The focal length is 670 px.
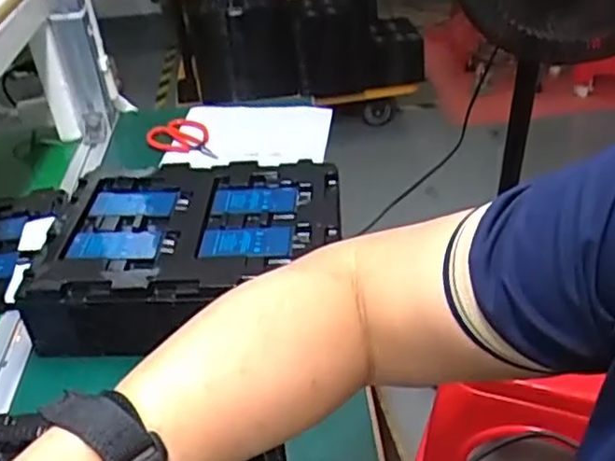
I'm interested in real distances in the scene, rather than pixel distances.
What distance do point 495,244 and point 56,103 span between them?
2.517ft

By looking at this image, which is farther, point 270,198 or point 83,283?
point 270,198

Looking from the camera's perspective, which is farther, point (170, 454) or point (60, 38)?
point (60, 38)

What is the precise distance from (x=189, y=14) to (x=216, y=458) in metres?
2.21

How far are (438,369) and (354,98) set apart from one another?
2.02m

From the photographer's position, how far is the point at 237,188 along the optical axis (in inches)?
27.68

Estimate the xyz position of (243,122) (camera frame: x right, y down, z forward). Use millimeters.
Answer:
(-101, -169, 1054)

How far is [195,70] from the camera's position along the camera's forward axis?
2.27 metres

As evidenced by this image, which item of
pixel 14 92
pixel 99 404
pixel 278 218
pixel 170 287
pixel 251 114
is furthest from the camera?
pixel 251 114

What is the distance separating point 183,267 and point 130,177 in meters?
0.17

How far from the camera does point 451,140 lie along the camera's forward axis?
268.1 centimetres

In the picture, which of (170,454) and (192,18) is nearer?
(170,454)

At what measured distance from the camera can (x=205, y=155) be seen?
3.000 feet

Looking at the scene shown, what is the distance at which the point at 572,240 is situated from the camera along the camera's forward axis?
274mm

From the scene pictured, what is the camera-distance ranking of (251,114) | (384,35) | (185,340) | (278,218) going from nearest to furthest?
(185,340) → (278,218) → (251,114) → (384,35)

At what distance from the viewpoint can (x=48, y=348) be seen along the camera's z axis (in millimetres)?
597

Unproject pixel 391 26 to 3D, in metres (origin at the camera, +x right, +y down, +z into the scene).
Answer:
(0.287, -0.696, 2.297)

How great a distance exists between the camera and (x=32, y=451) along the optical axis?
0.28 meters

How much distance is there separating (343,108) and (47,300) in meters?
1.85

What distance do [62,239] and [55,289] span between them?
0.08 metres

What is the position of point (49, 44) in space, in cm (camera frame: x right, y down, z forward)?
(-33.3, -24.0, 86.9)

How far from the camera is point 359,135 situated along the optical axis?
2420mm

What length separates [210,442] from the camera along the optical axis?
318 millimetres
